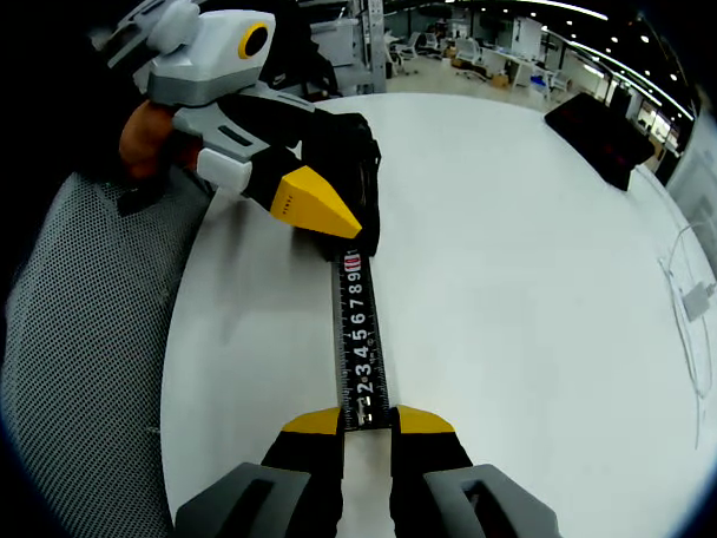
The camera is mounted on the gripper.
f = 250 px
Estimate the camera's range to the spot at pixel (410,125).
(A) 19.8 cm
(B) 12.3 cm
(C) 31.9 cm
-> C
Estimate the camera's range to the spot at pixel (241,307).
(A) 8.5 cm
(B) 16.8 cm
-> B
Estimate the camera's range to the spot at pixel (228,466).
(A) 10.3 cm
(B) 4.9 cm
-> A
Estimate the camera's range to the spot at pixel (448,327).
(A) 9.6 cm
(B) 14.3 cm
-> B
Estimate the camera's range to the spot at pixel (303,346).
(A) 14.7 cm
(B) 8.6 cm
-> A
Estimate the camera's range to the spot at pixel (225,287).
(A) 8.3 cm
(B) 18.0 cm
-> B
